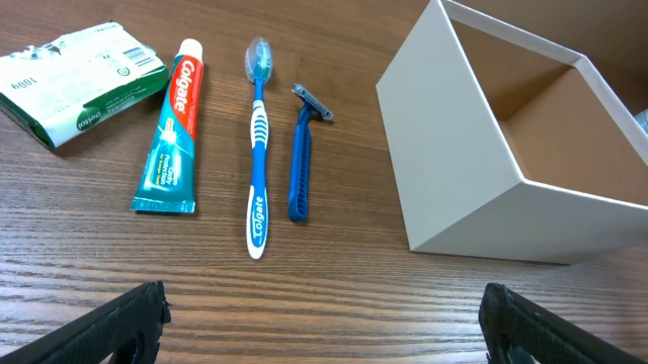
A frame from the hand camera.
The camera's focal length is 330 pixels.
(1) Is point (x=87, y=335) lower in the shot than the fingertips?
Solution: yes
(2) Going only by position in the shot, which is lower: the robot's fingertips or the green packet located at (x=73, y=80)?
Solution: the robot's fingertips
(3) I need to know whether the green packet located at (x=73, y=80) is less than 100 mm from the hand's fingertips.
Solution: no
